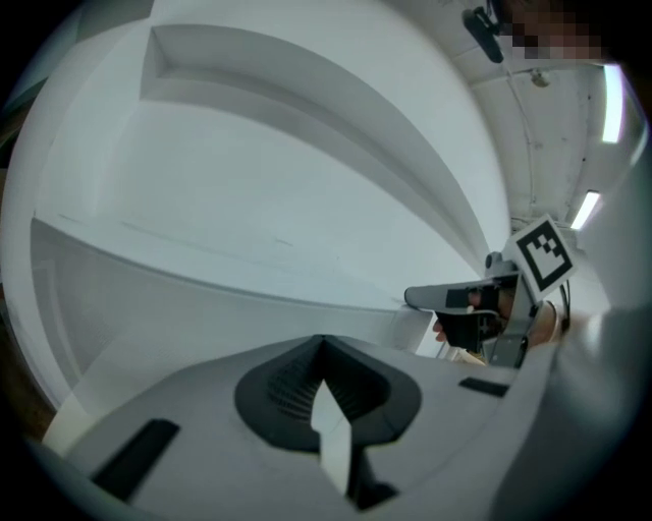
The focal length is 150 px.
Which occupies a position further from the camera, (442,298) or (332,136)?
(332,136)

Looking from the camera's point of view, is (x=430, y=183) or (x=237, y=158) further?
(x=430, y=183)

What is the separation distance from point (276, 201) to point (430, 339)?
129.8cm

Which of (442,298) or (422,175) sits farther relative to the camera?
(422,175)

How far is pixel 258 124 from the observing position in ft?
1.016

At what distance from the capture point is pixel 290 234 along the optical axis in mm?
408

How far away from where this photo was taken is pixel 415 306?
0.171 meters

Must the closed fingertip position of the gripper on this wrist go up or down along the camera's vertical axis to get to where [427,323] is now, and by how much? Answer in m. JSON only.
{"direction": "down", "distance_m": 0.036}

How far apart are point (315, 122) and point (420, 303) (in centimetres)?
52.8

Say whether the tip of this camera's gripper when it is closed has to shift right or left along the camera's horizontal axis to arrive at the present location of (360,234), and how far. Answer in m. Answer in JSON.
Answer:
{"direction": "right", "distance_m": 0.111}

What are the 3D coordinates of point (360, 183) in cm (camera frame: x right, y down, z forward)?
(11.7, -25.4, 47.1)

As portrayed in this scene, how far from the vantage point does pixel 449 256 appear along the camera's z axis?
0.841 meters

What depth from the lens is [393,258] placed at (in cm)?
59.3

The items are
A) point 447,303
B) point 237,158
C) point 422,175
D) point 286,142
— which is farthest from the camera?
point 422,175

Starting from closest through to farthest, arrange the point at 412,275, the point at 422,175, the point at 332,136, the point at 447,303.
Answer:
1. the point at 447,303
2. the point at 332,136
3. the point at 422,175
4. the point at 412,275

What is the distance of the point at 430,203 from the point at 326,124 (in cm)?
60.5

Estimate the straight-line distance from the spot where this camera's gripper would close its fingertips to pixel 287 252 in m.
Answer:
0.331

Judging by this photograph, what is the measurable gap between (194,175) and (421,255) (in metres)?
0.906

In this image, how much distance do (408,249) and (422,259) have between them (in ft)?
0.471

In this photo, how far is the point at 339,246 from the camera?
18.86 inches

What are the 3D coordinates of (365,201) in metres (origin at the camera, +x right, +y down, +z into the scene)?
(0.136, -0.197, 0.491)

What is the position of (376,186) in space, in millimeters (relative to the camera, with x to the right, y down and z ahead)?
(183, -262, 501)

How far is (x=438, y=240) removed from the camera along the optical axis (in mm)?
740

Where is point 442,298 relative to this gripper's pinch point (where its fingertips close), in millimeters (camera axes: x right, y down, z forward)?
(118, -12, 29)

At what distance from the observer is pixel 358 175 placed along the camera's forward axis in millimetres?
462

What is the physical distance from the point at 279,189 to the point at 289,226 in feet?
0.332

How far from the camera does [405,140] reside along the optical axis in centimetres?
39.6
